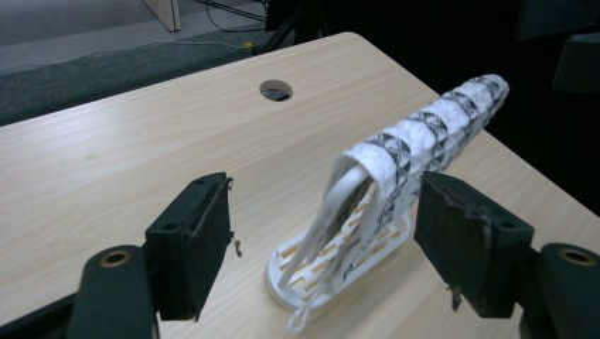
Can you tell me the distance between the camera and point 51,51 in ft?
4.193

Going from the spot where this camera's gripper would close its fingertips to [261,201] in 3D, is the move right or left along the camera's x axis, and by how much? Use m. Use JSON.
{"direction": "left", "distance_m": 0.052}

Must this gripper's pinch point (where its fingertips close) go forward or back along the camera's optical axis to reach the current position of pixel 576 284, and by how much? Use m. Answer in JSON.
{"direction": "back", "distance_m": 0.064}

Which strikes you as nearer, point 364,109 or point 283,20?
point 364,109

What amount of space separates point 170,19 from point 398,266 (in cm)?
160.6

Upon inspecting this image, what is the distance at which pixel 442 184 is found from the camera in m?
0.077

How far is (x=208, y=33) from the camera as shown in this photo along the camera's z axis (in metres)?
1.568

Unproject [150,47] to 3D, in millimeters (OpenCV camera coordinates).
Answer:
(-696, -571, 1422)

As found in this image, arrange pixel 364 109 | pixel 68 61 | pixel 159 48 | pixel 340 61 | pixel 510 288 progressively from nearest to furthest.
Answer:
pixel 510 288 < pixel 364 109 < pixel 340 61 < pixel 68 61 < pixel 159 48

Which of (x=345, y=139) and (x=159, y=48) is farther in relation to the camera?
(x=159, y=48)

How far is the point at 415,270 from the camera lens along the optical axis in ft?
1.056

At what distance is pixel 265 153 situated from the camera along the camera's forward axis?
37.6 cm

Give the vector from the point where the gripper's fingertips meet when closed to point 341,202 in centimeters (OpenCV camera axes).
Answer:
(0.9, 0.8, 2.6)

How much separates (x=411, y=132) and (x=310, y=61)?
1.310 feet

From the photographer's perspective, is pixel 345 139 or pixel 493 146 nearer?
pixel 345 139

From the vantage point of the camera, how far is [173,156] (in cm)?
34.9

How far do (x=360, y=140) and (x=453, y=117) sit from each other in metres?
0.258

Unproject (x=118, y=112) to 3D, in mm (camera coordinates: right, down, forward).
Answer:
(-221, -70, 371)

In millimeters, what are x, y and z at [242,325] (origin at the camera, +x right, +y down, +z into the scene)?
(-49, 133, 260)

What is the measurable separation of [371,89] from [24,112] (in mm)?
1238

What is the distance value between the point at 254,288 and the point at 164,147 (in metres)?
0.191

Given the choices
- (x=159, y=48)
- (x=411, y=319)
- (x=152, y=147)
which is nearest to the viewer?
(x=411, y=319)

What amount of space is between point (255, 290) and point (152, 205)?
0.134m

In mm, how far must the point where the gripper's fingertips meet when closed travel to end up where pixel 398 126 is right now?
61

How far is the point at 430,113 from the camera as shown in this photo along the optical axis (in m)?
0.159

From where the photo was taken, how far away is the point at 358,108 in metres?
0.461

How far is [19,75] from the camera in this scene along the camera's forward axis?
1.169 meters
